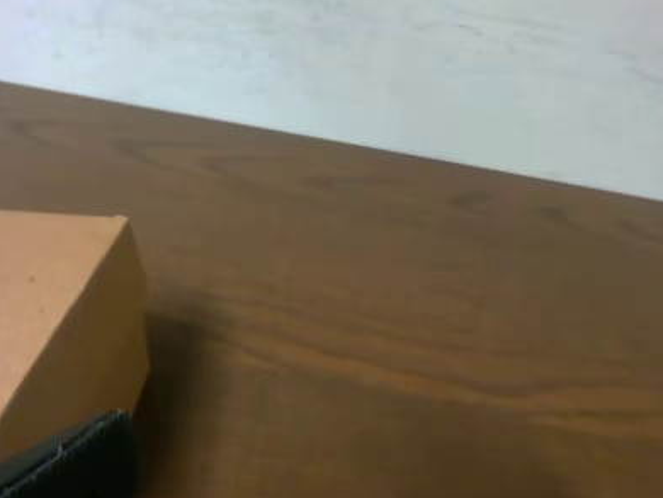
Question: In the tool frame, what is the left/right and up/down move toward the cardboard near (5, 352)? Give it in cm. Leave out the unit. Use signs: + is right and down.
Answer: -12.5, 3.1

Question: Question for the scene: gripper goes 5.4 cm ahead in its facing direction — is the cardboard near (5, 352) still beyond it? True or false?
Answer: True.

